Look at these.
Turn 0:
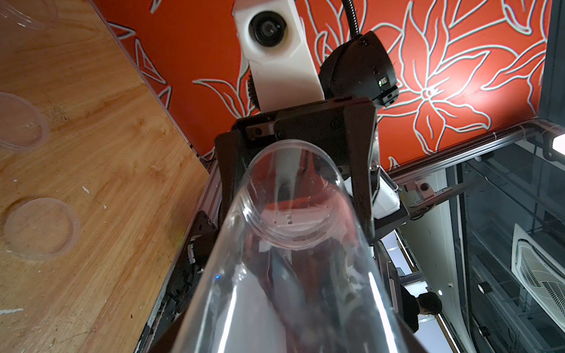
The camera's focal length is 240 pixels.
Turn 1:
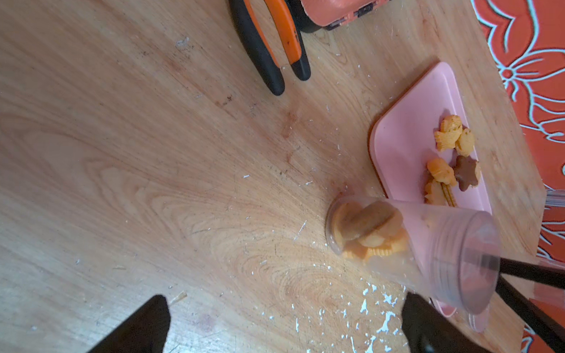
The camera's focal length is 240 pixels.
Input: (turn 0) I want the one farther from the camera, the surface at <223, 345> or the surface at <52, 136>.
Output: surface at <52, 136>
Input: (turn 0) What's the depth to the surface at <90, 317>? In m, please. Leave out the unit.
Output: 0.295
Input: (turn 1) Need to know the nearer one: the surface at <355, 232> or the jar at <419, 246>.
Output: jar at <419, 246>
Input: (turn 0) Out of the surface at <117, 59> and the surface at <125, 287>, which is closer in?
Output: surface at <125, 287>
